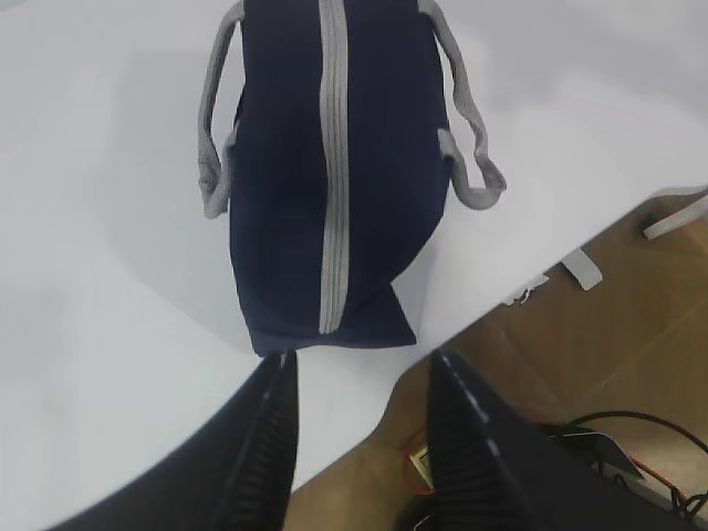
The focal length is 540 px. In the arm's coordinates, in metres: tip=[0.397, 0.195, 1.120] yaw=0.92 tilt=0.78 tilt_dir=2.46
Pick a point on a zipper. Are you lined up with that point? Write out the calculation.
Zipper: pixel (333, 71)
Spot straight below the gripper: (342, 462)
Error right in the image ≈ -0.012 m
Error up in the image ≈ 0.184 m
Image right, in the arm's axes = (cos(yaw), sin(yaw)) = (cos(0.92), sin(0.92)) = (0.606, 0.796)
Image up, in the arm's axes = (-sin(yaw), cos(yaw)) = (-0.796, 0.606)
Move = error right × image right + error up × image up = -0.012 × (0.606, 0.796) + 0.184 × (-0.796, 0.606) = (-0.154, 0.102) m
New position = tip + move = (0.397, 0.195) + (-0.154, 0.102) = (0.243, 0.297) m
Length of the move = √((-0.154)² + 0.102²) = 0.185 m
Lined up (within 0.02 m)? 0.185 ≥ 0.02, so no
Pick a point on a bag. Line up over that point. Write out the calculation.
Bag: pixel (343, 157)
Spot straight below the gripper: (342, 462)
Error right in the image ≈ -0.006 m
Error up in the image ≈ 0.143 m
Image right, in the arm's axes = (cos(yaw), sin(yaw)) = (cos(0.92), sin(0.92)) = (0.606, 0.796)
Image up, in the arm's axes = (-sin(yaw), cos(yaw)) = (-0.796, 0.606)
Move = error right × image right + error up × image up = -0.006 × (0.606, 0.796) + 0.143 × (-0.796, 0.606) = (-0.117, 0.082) m
New position = tip + move = (0.397, 0.195) + (-0.117, 0.082) = (0.280, 0.277) m
Length of the move = √((-0.117)² + 0.082²) = 0.143 m
Lined up to begin with (within 0.02 m)? 0.143 ≥ 0.02, so no
